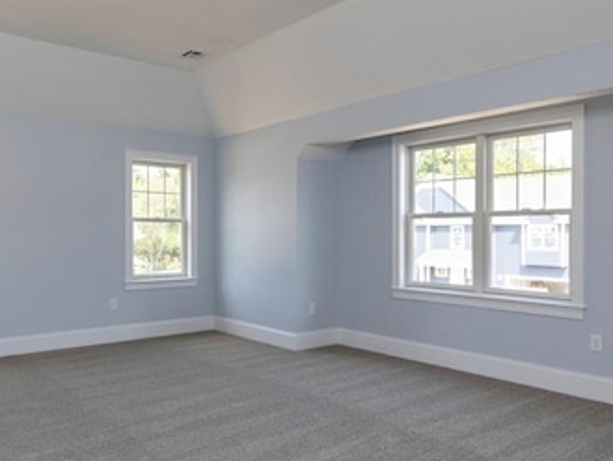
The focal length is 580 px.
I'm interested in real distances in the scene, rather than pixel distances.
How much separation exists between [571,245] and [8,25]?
4.79m

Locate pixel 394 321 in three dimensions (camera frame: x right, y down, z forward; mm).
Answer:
(847, 893, 5728)

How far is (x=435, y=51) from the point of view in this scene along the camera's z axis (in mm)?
4268

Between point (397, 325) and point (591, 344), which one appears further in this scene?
point (397, 325)

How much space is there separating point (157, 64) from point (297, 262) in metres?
2.46

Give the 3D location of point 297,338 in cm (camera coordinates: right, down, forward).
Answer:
(-11, 110, 593)

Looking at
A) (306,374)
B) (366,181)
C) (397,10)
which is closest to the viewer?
(397,10)

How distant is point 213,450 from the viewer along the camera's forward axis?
129 inches

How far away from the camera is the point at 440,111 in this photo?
4.56 meters

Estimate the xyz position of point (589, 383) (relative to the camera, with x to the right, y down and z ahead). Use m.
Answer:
(2.03, 1.10, 4.28)

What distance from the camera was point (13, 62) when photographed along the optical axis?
5.07 meters

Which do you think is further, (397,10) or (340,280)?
(340,280)

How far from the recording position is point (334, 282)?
6.28m

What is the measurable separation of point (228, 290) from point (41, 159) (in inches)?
99.1

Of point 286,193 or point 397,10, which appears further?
point 286,193

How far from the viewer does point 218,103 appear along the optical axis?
248 inches

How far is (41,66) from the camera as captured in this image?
206 inches

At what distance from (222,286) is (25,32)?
3470mm

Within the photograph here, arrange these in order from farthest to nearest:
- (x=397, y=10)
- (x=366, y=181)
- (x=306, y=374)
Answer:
(x=366, y=181)
(x=306, y=374)
(x=397, y=10)

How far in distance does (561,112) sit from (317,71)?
201 centimetres

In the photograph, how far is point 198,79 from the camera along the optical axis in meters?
6.18

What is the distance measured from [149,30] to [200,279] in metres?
3.10

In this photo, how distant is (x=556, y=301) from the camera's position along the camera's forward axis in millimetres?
4495
